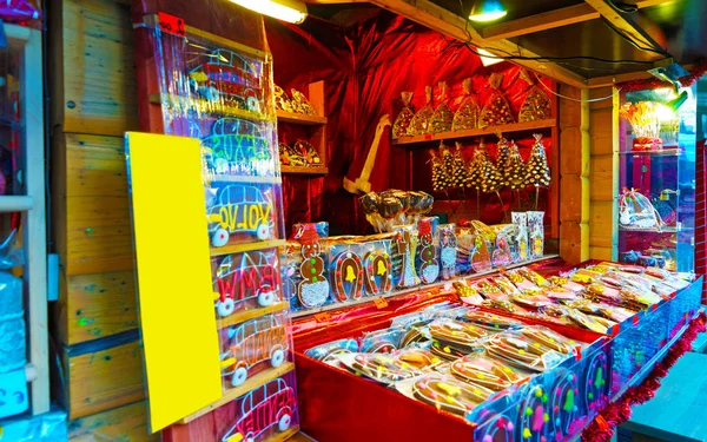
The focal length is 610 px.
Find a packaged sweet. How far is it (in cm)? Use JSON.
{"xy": [445, 393], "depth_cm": 118.7}
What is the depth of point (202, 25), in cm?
121.9
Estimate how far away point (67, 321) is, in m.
1.107
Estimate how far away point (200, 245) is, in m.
1.136
